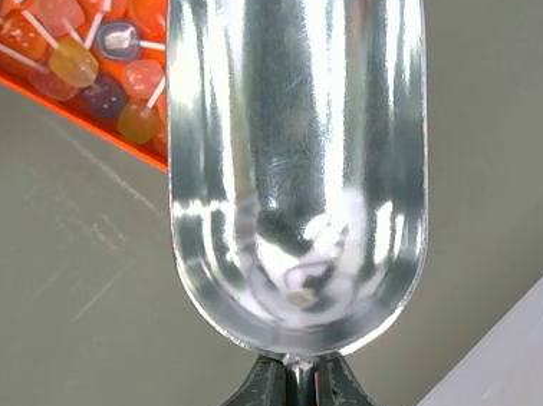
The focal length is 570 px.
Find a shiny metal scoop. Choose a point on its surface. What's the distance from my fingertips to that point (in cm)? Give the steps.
Where the fingertips would meet: at (306, 359), depth ≈ 14.9 cm
Shiny metal scoop: at (296, 48), depth ≈ 11.9 cm
Ahead = object depth - fingertip depth = 11.9 - 14.9 = -3.0 cm
Right of the fingertips ≈ -0.1 cm
Down from the fingertips ≈ -7.0 cm
Distance = √(ahead² + right² + down²) = √((-3.0)² + (-0.1)² + (-7.0)²) = 7.6 cm
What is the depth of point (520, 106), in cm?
41.0
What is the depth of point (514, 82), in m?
0.399
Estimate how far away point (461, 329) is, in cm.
47.6
